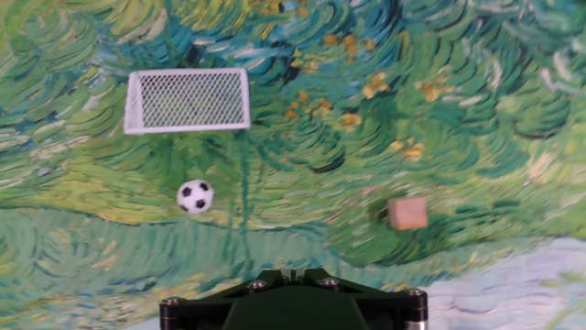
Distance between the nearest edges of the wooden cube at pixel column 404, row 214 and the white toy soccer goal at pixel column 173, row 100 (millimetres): 168
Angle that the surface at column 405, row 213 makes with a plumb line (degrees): 83
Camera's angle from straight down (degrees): 4
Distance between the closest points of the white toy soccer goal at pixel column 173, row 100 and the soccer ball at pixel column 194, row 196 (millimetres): 51
